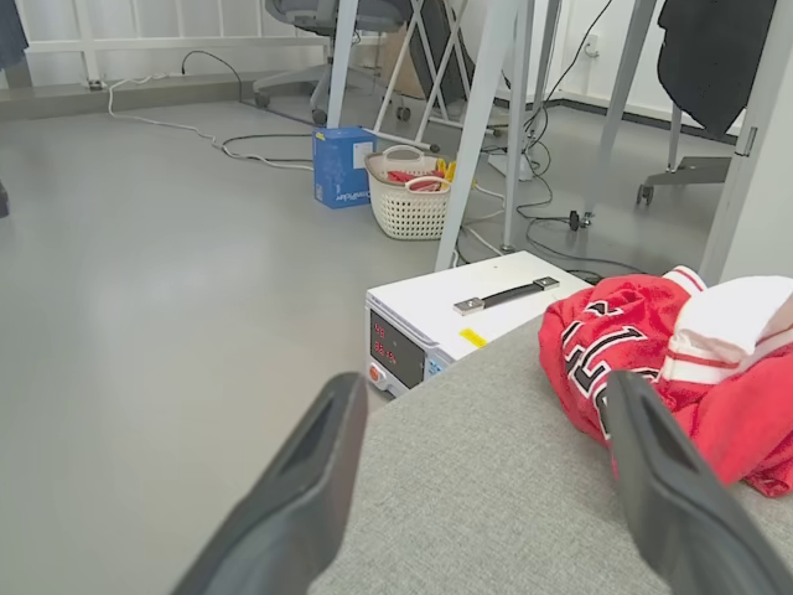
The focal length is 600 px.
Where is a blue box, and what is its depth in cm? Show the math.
Position in the image: (342, 145)
Endpoints: (343, 127), (343, 207)
Size in pixels = 207 - 127 = 80 px
Real size ~ 21.2 cm
Depth = focal length * real size / size in pixels = 600 * 21.2 / 80 = 159.0 cm
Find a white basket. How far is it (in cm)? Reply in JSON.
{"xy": [408, 211], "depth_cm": 148.4}
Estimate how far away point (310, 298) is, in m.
1.265
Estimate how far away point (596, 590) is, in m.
0.259
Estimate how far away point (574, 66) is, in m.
2.956
